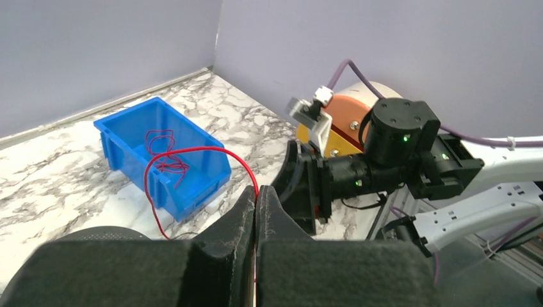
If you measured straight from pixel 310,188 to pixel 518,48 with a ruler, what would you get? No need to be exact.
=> 57 cm
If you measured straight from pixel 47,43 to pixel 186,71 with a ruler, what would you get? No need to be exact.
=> 42 cm
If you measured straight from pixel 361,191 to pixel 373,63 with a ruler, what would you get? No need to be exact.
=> 49 cm
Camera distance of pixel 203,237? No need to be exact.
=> Its depth is about 8 cm.
